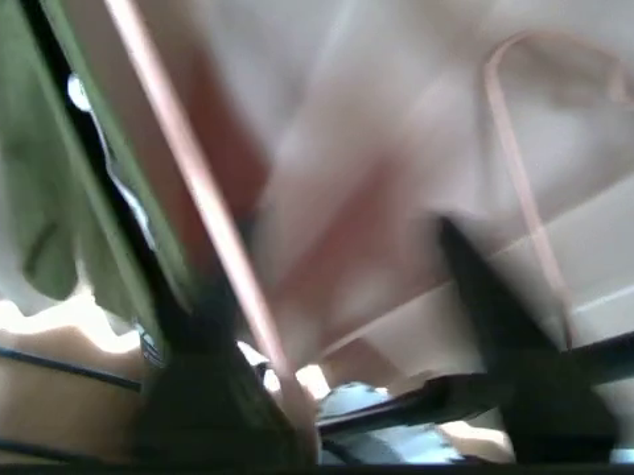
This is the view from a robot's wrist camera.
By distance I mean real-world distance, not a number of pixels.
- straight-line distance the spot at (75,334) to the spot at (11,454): 0.24 m
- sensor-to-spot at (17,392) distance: 0.83 m
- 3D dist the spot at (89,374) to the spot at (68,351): 0.06 m
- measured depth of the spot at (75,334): 0.90 m
